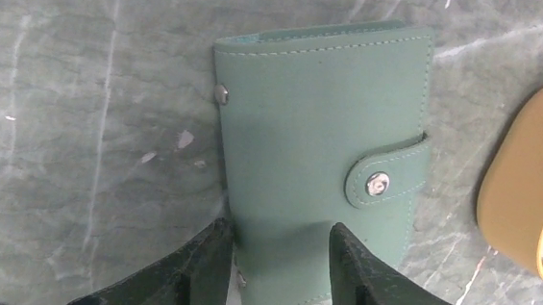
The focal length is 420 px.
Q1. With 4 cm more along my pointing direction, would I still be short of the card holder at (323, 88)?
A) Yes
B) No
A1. B) No

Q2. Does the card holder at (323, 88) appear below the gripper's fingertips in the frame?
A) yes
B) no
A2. B) no

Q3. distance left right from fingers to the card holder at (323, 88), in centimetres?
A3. right by 1.4 cm

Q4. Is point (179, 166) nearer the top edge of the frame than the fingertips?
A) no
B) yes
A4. B) yes

